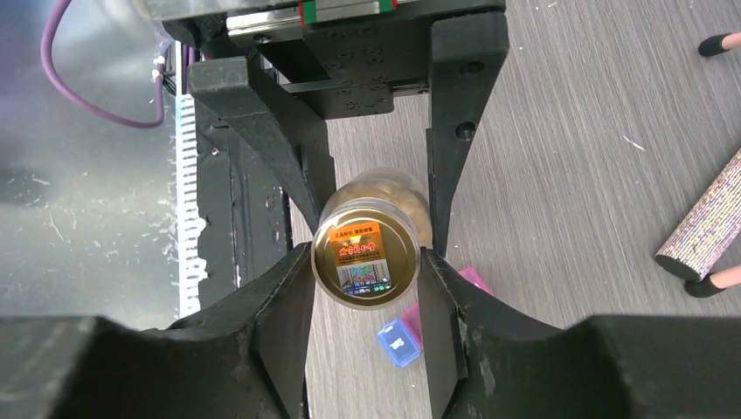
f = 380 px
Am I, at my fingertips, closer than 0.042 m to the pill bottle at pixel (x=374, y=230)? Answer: yes
